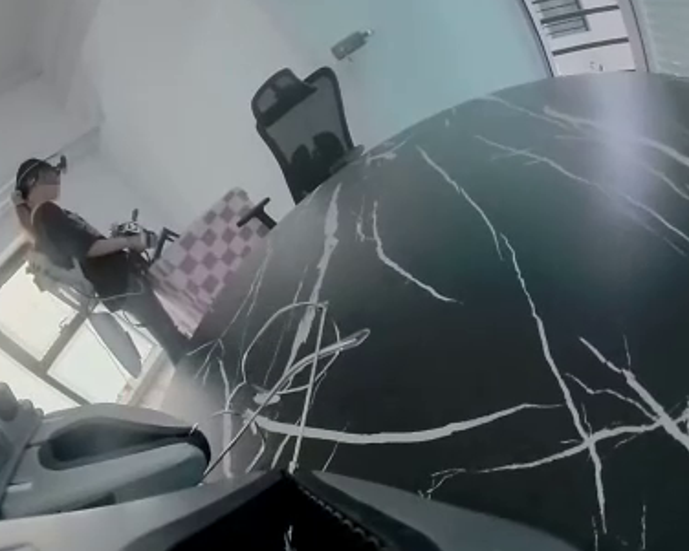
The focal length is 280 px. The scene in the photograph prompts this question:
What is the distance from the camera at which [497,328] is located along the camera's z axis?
13.7 cm

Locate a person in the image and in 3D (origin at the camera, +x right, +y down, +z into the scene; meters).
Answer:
(74, 251), at (-1.222, -0.179, 0.909)

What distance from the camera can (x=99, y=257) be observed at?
1.00 metres

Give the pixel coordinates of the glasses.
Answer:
(299, 356)

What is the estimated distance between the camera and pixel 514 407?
0.339 feet

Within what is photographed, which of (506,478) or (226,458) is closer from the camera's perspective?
(506,478)

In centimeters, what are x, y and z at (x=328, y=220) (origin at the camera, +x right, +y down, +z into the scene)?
(-2.0, -7.6, 38.0)

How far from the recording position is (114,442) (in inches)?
3.81

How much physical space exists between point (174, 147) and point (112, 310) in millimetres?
1519

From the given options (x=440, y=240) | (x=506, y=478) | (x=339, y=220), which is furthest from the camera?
(x=339, y=220)

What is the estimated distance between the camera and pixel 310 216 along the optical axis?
0.44 meters

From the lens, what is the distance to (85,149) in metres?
1.94

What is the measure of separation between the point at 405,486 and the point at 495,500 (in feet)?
0.12

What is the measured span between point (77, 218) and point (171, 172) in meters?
1.41

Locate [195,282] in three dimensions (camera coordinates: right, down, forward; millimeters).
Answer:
(-694, 14, 1162)

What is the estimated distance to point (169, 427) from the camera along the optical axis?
11.2cm

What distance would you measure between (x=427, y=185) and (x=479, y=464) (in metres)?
0.27

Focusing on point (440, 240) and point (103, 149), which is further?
point (103, 149)

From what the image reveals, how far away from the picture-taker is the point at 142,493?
75 mm
